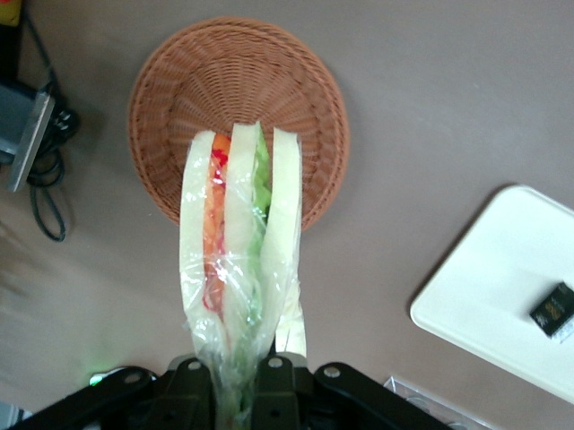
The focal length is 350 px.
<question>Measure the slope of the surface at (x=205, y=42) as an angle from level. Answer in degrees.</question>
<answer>About 60°.</answer>
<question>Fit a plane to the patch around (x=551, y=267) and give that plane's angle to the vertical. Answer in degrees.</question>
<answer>About 90°.</answer>
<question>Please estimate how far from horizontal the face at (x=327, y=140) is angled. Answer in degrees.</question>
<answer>About 62°.</answer>
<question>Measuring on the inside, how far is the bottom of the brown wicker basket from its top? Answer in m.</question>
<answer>About 0.05 metres.</answer>
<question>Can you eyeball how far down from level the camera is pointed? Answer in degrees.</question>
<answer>About 69°.</answer>
